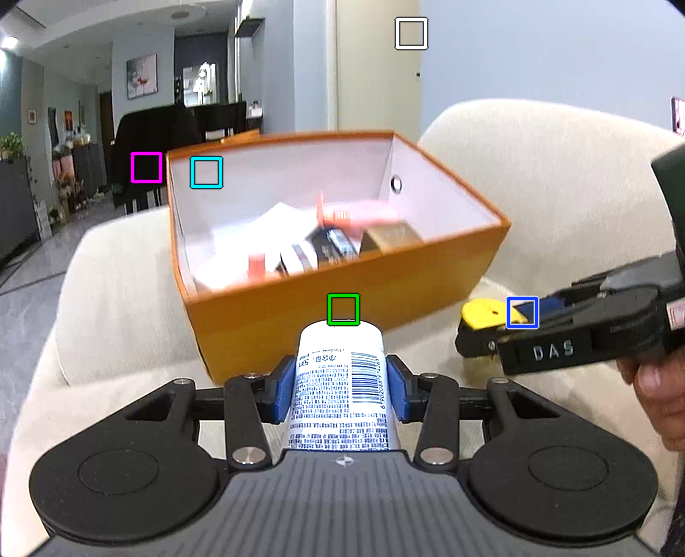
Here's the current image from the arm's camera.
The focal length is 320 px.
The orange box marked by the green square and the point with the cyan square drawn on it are 8.5 in apart.
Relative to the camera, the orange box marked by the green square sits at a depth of 9.5 in.
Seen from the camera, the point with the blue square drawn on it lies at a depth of 8.6 in.
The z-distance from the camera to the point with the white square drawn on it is 65.0 in.
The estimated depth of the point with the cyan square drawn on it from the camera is 12.2 in.
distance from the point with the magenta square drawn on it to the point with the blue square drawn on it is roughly 81.6 in
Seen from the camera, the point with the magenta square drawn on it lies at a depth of 62.5 in.
